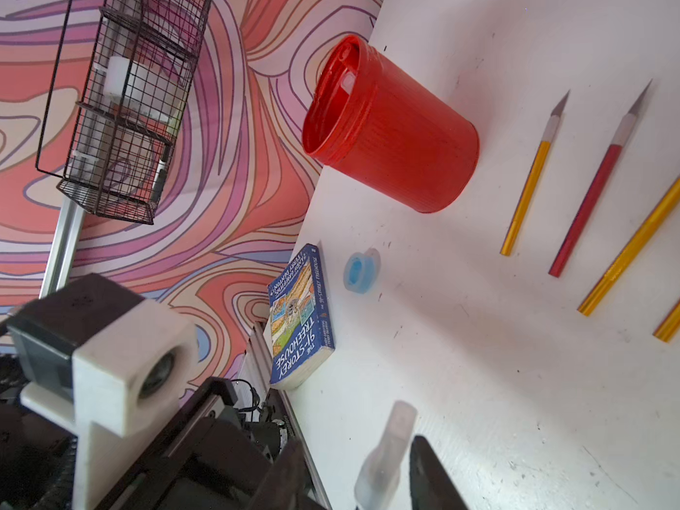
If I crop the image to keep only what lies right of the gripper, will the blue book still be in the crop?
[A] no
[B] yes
[A]
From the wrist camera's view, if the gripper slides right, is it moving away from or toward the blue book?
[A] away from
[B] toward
[A]
